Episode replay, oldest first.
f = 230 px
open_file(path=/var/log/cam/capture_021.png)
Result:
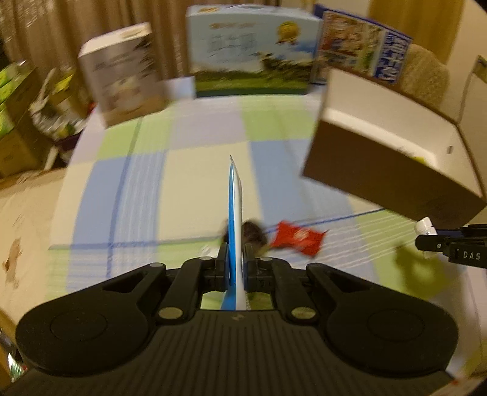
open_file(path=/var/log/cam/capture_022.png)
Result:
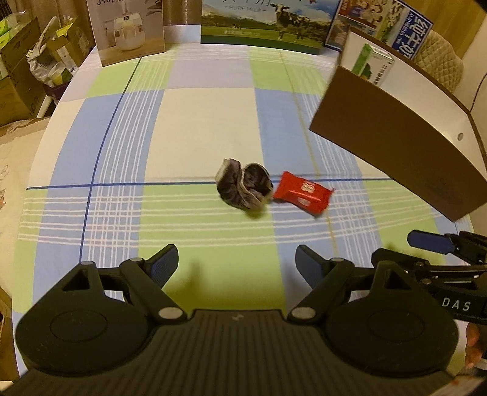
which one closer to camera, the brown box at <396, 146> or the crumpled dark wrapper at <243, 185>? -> crumpled dark wrapper
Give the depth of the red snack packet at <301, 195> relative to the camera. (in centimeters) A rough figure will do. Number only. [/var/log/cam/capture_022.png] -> 24
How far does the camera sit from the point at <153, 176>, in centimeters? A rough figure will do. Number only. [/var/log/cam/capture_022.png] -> 26
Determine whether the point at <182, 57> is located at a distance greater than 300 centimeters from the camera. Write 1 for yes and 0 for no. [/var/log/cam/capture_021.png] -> 0
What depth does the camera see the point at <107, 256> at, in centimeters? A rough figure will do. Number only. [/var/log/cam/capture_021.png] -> 27
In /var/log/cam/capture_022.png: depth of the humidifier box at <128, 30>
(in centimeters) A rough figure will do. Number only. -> 30
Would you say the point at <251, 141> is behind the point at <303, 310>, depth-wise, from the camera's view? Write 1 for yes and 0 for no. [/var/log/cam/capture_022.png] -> 1
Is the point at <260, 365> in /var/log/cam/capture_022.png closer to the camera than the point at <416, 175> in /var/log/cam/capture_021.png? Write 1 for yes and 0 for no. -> 1
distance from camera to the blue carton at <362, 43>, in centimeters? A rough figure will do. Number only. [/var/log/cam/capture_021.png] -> 42
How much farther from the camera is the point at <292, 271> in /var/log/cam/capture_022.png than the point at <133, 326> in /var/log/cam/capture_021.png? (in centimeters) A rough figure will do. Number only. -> 18
